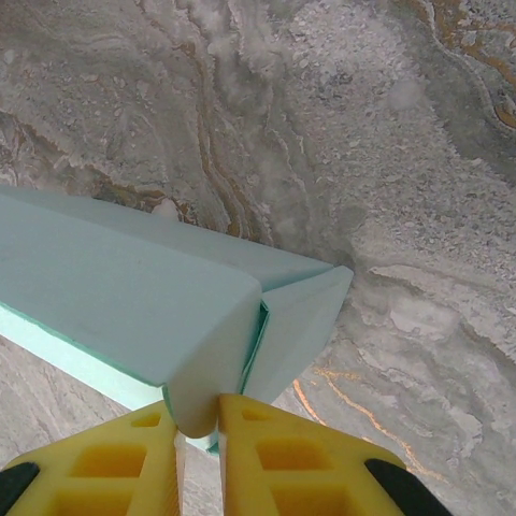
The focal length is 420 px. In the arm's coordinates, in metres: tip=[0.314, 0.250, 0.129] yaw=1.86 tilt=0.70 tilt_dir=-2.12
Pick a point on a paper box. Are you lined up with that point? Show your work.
Paper box: at (68, 270)
Going straight down, the gripper lands at: (201, 417)
Gap right in the image ≈ -0.034 m
Gap up in the image ≈ 0.033 m
Image right, in the arm's axes = (cos(yaw), sin(yaw)) = (cos(1.86), sin(1.86)) = (-0.285, 0.958)
Image up, in the arm's axes = (-sin(yaw), cos(yaw)) = (-0.958, -0.285)
Move = gap right × image right + gap up × image up = -0.034 × (-0.285, 0.958) + 0.033 × (-0.958, -0.285) = (-0.022, -0.042) m
Goal = tip + move = (0.314, 0.250) + (-0.022, -0.042) = (0.292, 0.208) m
Length of the move = √((-0.022)² + (-0.042)²) = 0.047 m
Lined up (within 0.02 m)? 0.047 ≥ 0.02, so no
